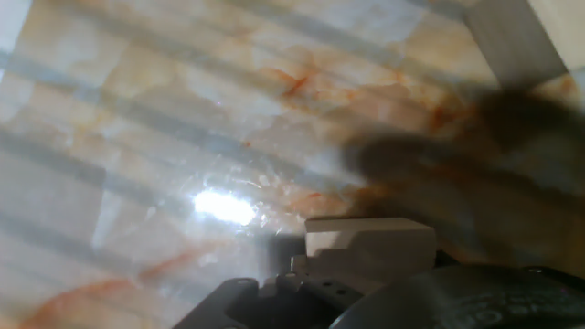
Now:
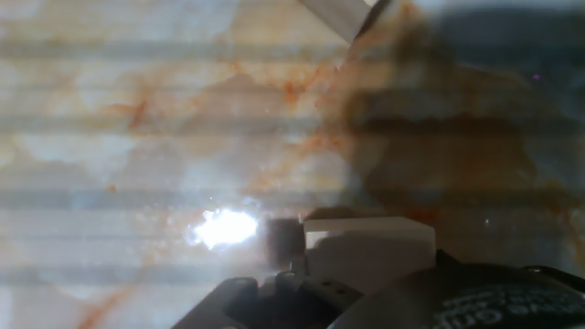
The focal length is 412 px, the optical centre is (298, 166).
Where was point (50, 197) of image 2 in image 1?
[190, 131]
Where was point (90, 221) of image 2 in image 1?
[217, 165]
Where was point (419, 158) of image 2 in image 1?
[530, 222]
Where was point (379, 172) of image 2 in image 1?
[491, 221]
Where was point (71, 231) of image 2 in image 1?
[197, 168]
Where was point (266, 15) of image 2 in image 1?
[442, 41]
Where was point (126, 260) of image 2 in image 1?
[236, 212]
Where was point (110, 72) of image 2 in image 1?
[284, 40]
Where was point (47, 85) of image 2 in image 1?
[225, 30]
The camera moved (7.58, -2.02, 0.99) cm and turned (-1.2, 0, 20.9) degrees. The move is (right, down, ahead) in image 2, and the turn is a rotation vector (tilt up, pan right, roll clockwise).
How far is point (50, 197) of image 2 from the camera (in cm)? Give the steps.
Same point in image 1: (190, 131)
Lens distortion: small
With the camera's turn undone = (190, 131) rotated by (1.2, 0, -20.9) degrees = (183, 163)
Shift in x = 183 - 50 = 133 px
Pixels from centre = 183 - 298 = -115 px
Depth = (focal length * move right - pixels from centre * move ahead) / shift = (412 * 7.58 - (-115) * 0.99) / 133 = (3122.96 - (-113.85)) / 133 = 3236.81 / 133 = 24.3 cm
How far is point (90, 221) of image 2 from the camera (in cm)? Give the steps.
Same point in image 1: (217, 165)
Lens distortion: small
With the camera's turn undone = (217, 165) rotated by (1.2, 0, -20.9) degrees = (220, 186)
Shift in x = 220 - 90 = 130 px
Pixels from centre = 220 - 298 = -78 px
Depth = (focal length * move right - pixels from centre * move ahead) / shift = (412 * 7.58 - (-78) * 0.99) / 130 = (3122.96 - (-77.22)) / 130 = 3200.18 / 130 = 24.6 cm
